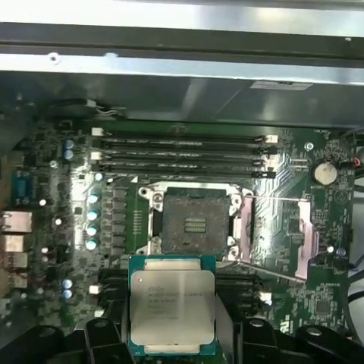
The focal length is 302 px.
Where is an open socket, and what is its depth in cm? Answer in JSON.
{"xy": [190, 221], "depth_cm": 27.2}
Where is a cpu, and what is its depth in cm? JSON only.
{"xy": [172, 305], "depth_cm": 15.3}
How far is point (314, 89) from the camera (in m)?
0.166
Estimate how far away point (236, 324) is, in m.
0.113
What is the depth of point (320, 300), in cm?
27.7
